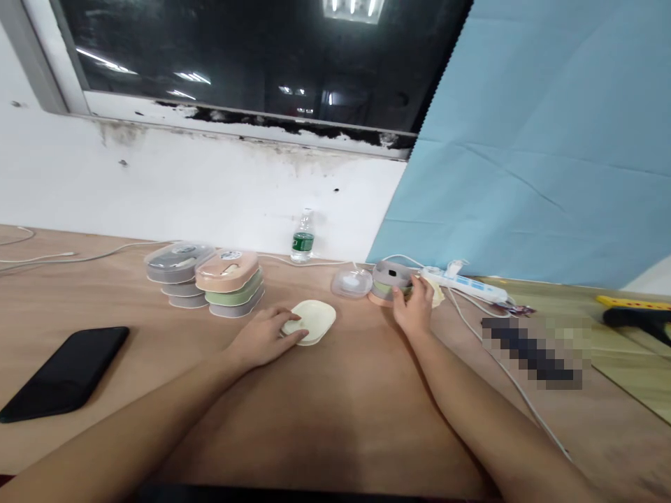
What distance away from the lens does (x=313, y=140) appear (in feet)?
1.87

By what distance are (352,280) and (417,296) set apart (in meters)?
0.18

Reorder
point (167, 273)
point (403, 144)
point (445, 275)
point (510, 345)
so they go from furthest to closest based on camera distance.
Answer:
point (445, 275), point (403, 144), point (510, 345), point (167, 273)

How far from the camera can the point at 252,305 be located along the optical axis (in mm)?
470

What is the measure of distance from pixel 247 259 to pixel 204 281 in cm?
9.8

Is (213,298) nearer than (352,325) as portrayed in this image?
Yes

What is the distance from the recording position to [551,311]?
66.6 centimetres

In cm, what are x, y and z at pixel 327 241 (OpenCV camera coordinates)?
(-2.9, -4.3, 71.7)

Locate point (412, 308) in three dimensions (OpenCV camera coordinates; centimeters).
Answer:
(15.2, 15.0, 45.9)

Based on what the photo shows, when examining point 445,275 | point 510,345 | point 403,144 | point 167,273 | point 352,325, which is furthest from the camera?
point 445,275

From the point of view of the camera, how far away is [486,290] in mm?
700

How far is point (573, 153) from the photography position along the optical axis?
59.8 centimetres

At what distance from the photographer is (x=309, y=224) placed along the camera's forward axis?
25.54 inches

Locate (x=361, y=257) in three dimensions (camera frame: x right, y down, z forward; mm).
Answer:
(83, 27, 760)

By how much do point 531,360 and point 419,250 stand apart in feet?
1.39

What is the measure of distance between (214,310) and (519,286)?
0.96 metres

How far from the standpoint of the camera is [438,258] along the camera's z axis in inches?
31.12

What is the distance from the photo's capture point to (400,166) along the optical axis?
59.0 cm

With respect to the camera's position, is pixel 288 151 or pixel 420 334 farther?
pixel 288 151

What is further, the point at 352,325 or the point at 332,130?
the point at 332,130

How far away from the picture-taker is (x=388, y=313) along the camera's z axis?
53.5cm

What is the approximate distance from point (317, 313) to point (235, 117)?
64.5 centimetres

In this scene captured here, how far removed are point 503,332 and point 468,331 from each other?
0.08 meters
